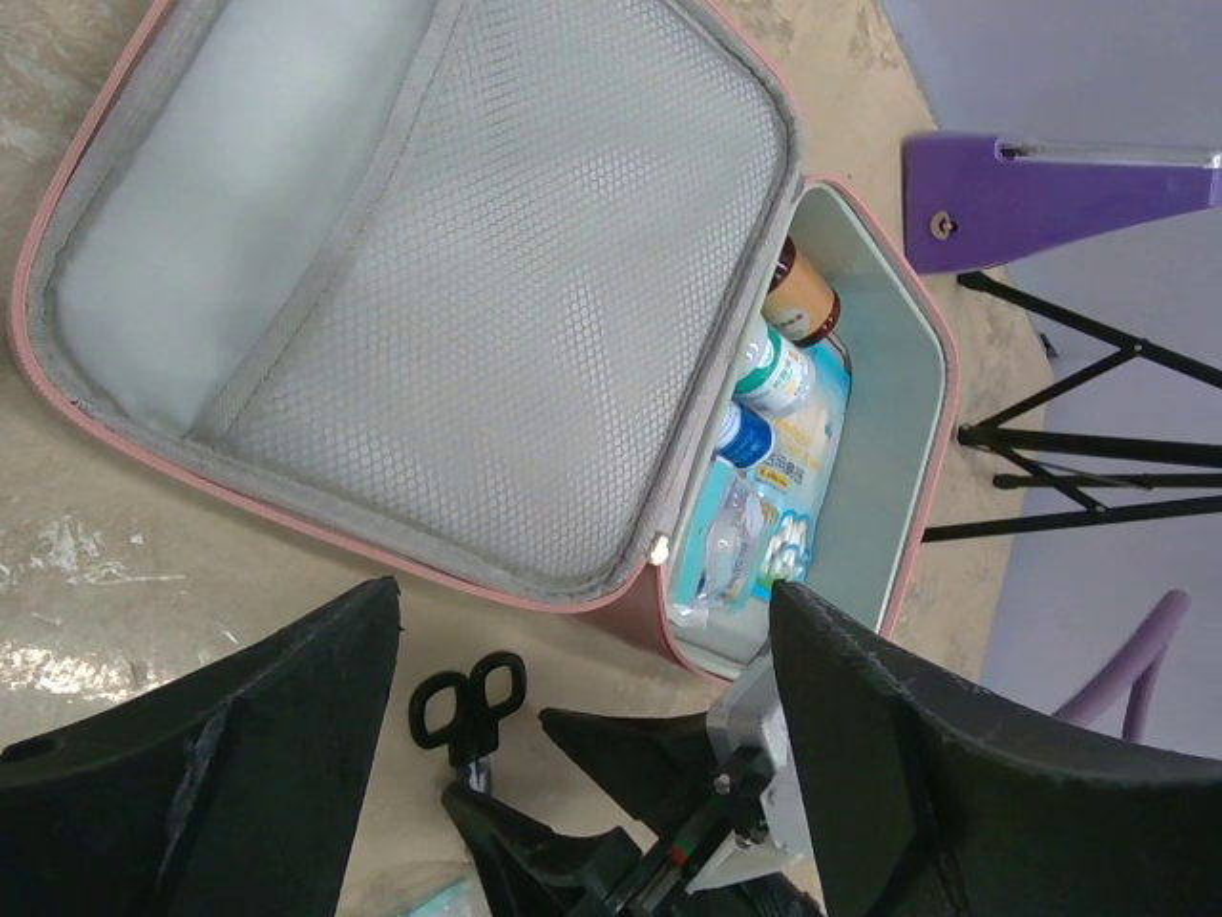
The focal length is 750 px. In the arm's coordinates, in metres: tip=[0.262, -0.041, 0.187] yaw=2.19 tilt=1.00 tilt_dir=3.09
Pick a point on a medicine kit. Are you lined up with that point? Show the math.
Medicine kit: at (409, 276)
Where the gripper would land if it went straight down: (312, 504)
Offset right in the image: about 0.034 m
Offset up in the image: about 0.074 m
Image right, in the arm's axes = (cos(yaw), sin(yaw)) = (cos(2.19), sin(2.19)) = (-0.580, 0.814)
Image up, in the arm's axes = (-sin(yaw), cos(yaw)) = (-0.814, -0.580)
Move = offset right * image right + offset up * image up = 0.034 * (-0.580, 0.814) + 0.074 * (-0.814, -0.580) = (-0.080, -0.015) m
Target = tip + move = (0.262, -0.041) + (-0.080, -0.015) = (0.182, -0.056) m
Length of the move = sqrt((-0.080)^2 + (-0.015)^2) = 0.081 m
Lined up (within 0.02 m)? 0.081 >= 0.02, so no
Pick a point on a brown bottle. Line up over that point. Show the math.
Brown bottle: at (804, 304)
Where the gripper would land if it went straight down: (312, 504)
Offset right in the image: about 0.281 m
Offset up in the image: about 0.081 m
Image right, in the arm's axes = (cos(yaw), sin(yaw)) = (cos(2.19), sin(2.19)) = (-0.580, 0.814)
Image up, in the arm's axes = (-sin(yaw), cos(yaw)) = (-0.814, -0.580)
Move = offset right * image right + offset up * image up = 0.281 * (-0.580, 0.814) + 0.081 * (-0.814, -0.580) = (-0.229, 0.182) m
Target = tip + move = (0.262, -0.041) + (-0.229, 0.182) = (0.033, 0.141) m
Length of the move = sqrt((-0.229)^2 + 0.182^2) = 0.293 m
Already lined up (within 0.02 m)? 0.293 >= 0.02, so no
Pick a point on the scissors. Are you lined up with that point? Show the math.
Scissors: at (472, 730)
Where the gripper would land if it went straight down: (312, 504)
Offset right in the image: about 0.087 m
Offset up in the image: about -0.125 m
Image right, in the arm's axes = (cos(yaw), sin(yaw)) = (cos(2.19), sin(2.19)) = (-0.580, 0.814)
Image up, in the arm's axes = (-sin(yaw), cos(yaw)) = (-0.814, -0.580)
Move = offset right * image right + offset up * image up = 0.087 * (-0.580, 0.814) + (-0.125) * (-0.814, -0.580) = (0.051, 0.143) m
Target = tip + move = (0.262, -0.041) + (0.051, 0.143) = (0.313, 0.102) m
Length of the move = sqrt(0.051^2 + 0.143^2) = 0.152 m
Lined up (within 0.02 m)? 0.152 >= 0.02, so no
